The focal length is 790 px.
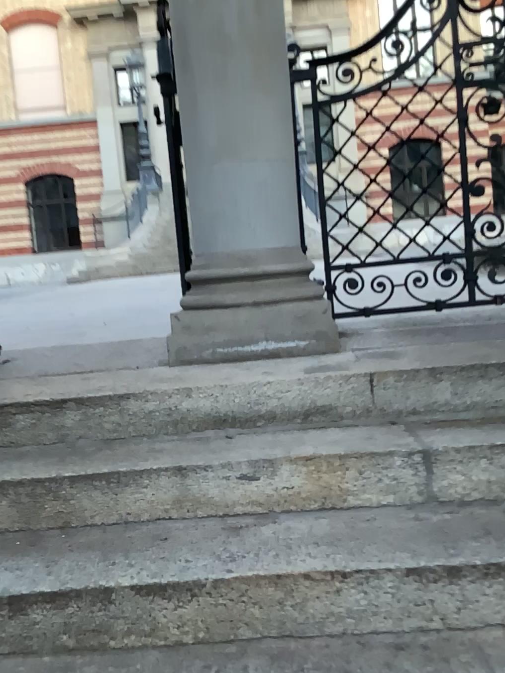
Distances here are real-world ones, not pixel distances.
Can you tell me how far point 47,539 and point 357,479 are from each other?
721mm

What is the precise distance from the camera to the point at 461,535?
162cm

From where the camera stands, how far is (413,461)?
71.7 inches

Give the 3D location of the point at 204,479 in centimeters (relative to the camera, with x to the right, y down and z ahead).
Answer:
(-11, 34, 189)

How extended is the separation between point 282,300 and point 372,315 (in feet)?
2.81

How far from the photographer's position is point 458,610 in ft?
4.92

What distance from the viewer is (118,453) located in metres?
2.04

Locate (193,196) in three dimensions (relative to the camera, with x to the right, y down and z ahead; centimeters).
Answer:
(-21, -49, 275)

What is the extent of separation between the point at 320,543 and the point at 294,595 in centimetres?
17

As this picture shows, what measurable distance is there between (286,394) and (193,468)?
367 mm

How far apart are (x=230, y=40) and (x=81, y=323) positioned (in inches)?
86.6

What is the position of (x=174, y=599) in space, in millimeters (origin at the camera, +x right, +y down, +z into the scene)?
(-149, 503, 1518)

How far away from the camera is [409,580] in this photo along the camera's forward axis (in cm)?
152

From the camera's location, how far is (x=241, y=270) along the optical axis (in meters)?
2.65

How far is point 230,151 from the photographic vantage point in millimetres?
2609

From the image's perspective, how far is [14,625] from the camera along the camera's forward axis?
61.1 inches

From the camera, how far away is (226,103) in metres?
2.60

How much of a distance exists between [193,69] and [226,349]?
948 millimetres
